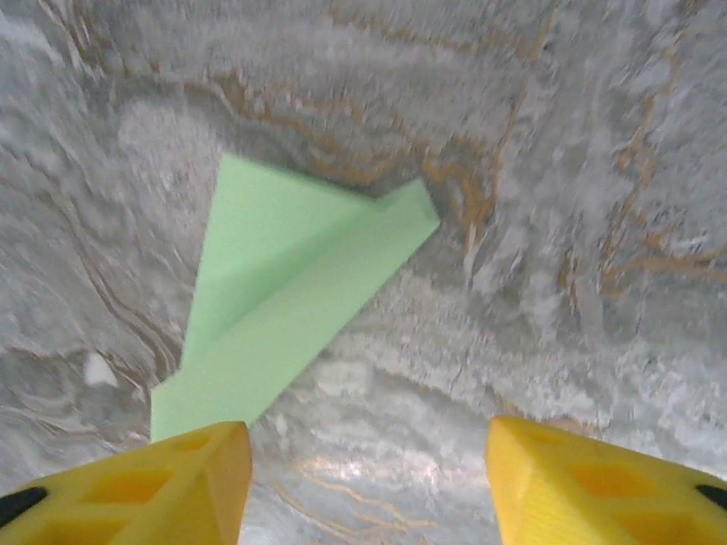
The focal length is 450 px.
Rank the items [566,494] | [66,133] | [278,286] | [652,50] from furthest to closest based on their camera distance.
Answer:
1. [66,133]
2. [278,286]
3. [652,50]
4. [566,494]

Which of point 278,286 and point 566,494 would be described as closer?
point 566,494

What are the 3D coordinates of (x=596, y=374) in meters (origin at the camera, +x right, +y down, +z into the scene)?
(0.075, 0.033, 0.143)

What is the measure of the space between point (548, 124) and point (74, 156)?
0.683ft

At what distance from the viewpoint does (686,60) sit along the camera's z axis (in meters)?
0.125

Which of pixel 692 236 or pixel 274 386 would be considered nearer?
pixel 692 236

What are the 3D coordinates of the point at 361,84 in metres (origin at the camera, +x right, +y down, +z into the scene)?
(-0.001, -0.067, 0.158)

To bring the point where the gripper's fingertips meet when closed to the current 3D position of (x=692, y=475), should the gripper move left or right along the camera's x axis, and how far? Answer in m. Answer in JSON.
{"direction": "right", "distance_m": 0.047}

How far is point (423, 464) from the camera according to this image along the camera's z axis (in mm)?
168

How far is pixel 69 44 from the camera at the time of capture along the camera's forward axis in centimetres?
20.1

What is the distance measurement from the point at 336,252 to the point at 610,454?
11.4 centimetres

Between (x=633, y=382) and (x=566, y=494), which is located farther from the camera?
(x=633, y=382)

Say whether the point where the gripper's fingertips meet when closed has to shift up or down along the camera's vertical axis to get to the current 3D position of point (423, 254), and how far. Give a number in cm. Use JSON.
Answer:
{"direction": "up", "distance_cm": 4.2}

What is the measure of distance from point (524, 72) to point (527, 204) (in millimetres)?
42

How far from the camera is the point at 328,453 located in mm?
181

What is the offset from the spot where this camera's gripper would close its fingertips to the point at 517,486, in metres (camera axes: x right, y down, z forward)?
(0.026, 0.002, -0.016)

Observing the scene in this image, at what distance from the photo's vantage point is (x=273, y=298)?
0.178 metres

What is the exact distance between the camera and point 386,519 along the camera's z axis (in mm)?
176

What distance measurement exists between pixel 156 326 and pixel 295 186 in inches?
3.82

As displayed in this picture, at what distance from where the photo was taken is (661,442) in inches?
5.49

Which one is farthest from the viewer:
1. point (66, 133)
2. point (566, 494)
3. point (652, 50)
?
point (66, 133)

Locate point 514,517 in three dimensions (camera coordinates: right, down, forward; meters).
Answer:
(0.027, 0.044, 0.079)

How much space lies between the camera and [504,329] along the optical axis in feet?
0.497

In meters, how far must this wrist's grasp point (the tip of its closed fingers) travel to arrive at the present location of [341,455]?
0.095

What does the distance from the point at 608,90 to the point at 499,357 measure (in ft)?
0.298

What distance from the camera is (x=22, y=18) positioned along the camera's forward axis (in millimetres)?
209

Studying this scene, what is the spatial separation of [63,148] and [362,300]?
0.544 ft
